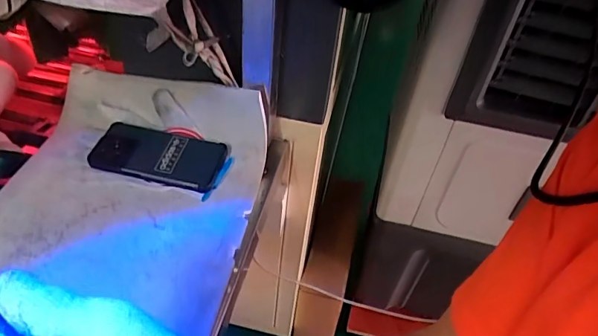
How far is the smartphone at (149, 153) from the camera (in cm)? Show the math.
Edges: (97, 142), (221, 170)
True span across the view ≈ 16.5 cm
Span in pixels = √((221 - 97)² + (170 - 142)²) = 127 px
Focal length ≈ 450 px
Distance = focal length × true span / span in pixels = 450 × 16.5 / 127 = 58.5 cm
